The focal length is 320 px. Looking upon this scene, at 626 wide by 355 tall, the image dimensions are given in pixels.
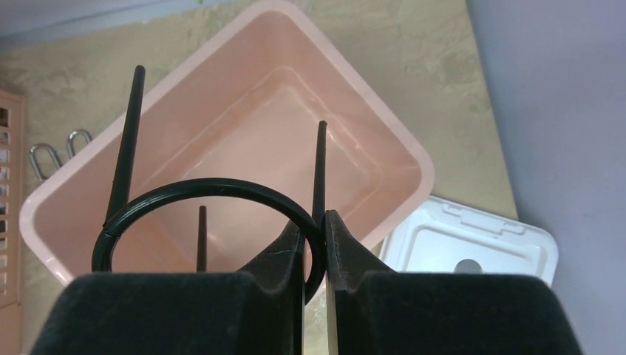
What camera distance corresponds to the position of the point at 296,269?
0.082m

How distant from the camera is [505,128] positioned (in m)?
0.418

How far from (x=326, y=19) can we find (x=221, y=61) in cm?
19.2

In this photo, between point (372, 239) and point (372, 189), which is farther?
point (372, 189)

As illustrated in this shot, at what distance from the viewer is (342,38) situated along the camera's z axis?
1.349 feet

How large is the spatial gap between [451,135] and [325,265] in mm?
377

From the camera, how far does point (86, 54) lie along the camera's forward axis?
1.338 feet

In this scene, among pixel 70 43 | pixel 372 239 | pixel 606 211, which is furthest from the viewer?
pixel 70 43

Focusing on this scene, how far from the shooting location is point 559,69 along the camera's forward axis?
0.327 m

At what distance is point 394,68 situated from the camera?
1.347 feet

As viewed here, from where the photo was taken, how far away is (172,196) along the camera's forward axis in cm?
9.9

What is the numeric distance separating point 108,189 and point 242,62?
0.577ft

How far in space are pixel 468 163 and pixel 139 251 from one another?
399 millimetres

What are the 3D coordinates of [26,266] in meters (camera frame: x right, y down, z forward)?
(-0.355, 0.110, 0.398)

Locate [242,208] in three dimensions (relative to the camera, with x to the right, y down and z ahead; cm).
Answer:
(-8.7, 3.8, 40.0)

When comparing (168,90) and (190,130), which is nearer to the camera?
(168,90)

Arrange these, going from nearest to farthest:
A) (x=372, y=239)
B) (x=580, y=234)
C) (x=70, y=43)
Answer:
(x=372, y=239) < (x=580, y=234) < (x=70, y=43)

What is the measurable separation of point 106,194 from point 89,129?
14.8 cm

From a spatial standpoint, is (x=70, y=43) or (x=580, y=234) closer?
(x=580, y=234)

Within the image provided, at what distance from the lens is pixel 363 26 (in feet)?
1.353

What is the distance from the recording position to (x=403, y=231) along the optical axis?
1.283 feet

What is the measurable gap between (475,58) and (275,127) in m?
0.275

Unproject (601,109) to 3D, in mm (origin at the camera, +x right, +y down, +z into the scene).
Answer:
(268, -64, 291)
